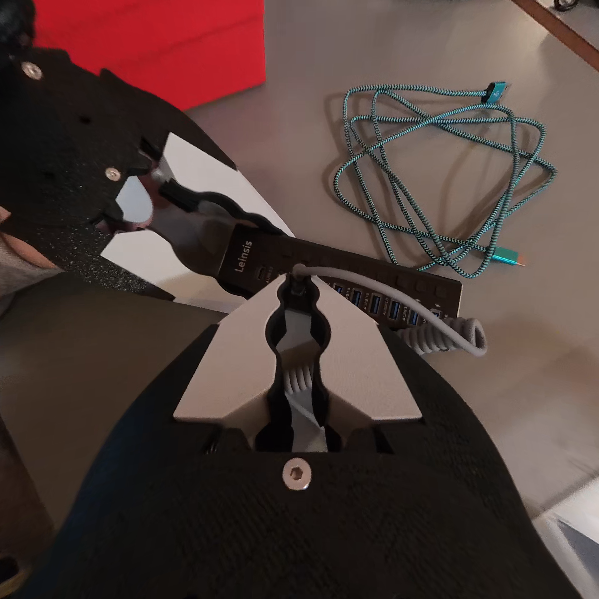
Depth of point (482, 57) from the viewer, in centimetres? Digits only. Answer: 24.2
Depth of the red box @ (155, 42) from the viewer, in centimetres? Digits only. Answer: 17.2
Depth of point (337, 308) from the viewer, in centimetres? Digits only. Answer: 10.5
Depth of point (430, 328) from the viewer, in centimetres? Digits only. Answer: 14.5
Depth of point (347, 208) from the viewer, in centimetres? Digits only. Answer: 21.2
